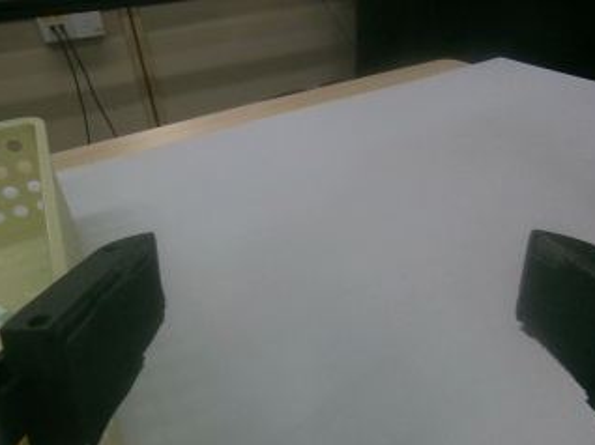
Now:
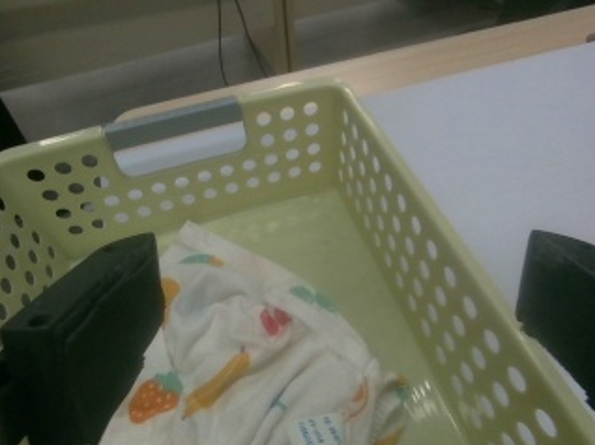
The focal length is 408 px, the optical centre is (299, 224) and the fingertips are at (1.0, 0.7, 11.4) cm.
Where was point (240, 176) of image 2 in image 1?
out of view
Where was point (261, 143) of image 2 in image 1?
out of view
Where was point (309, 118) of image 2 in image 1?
[17, 156]
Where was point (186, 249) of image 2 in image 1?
out of view
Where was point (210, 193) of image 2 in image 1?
out of view
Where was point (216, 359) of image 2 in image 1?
out of view
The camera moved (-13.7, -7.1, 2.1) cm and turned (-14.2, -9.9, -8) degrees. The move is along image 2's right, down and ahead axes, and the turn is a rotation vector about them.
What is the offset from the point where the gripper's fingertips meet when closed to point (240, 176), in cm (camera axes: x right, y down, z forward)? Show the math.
Match in image 1: out of view, so can't triangulate
Depth ~ 27.1 cm
Right of the camera = (x - centre x) * depth / focal length = (240 - 299) * 27.1 / 408 = -3.9 cm
Down from the camera = (y - centre y) * depth / focal length = (176 - 224) * 27.1 / 408 = -3.2 cm
Offset = (right, down, depth) - fingertips = (-3.9, -3.2, 27.1) - (1.0, 0.7, 11.4) = (-4.9, -3.9, 15.7) cm
Is that point where the fingertips would close? no
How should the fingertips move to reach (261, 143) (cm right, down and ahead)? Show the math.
Match in image 1: out of view, so can't triangulate
Depth ~ 25.9 cm
Right of the camera = (x - centre x) * depth / focal length = (261 - 299) * 25.9 / 408 = -2.4 cm
Down from the camera = (y - centre y) * depth / focal length = (143 - 224) * 25.9 / 408 = -5.1 cm
Offset = (right, down, depth) - fingertips = (-2.4, -5.1, 25.9) - (1.0, 0.7, 11.4) = (-3.4, -5.8, 14.5) cm
Is that point where the fingertips would close? no
